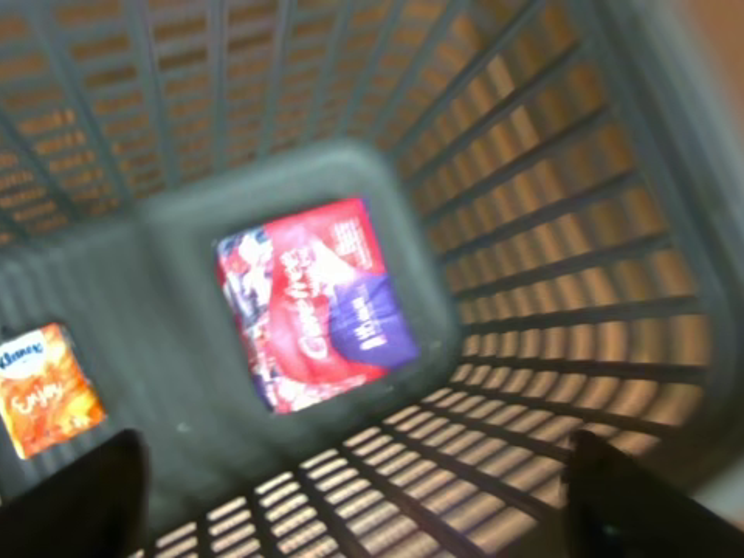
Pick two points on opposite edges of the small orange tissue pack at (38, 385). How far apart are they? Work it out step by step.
Real span ≈ 7.6 cm
Opposite edges: (15, 337), (65, 441)
Span in pixels = sqrt((65 - 15)^2 + (441 - 337)^2) = 115 px
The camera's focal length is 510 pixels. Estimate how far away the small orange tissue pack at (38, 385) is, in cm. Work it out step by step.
Depth = focal length * real span / span in pixels = 510 * 7.6 / 115 = 33.7 cm
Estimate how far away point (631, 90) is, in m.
0.23
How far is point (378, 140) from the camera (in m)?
0.42
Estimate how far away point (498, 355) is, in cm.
38.4
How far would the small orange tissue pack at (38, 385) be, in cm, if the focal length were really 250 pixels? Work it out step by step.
Depth = focal length * real span / span in pixels = 250 * 7.6 / 115 = 16.5 cm
